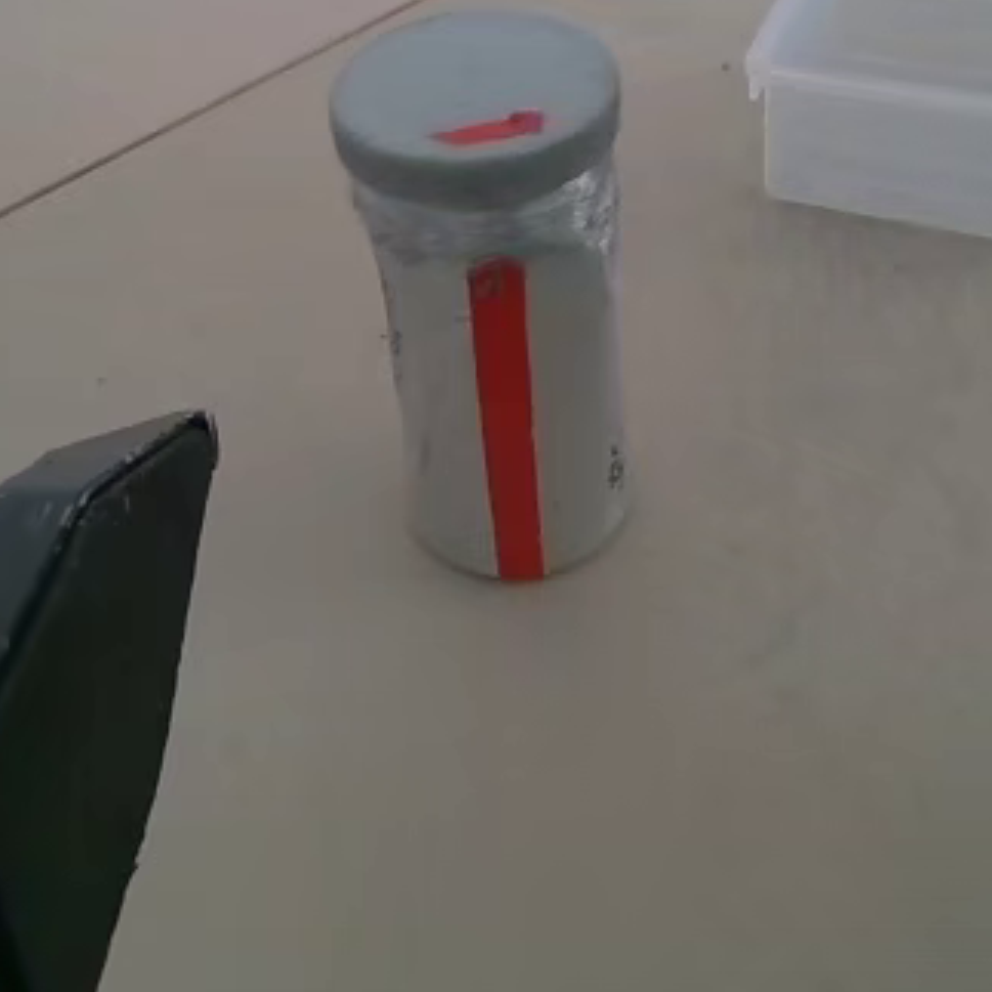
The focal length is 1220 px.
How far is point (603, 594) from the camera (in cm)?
25.2
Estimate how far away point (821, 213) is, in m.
0.328
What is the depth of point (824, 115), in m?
0.306
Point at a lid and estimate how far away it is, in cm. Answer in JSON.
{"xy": [471, 109], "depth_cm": 19.8}
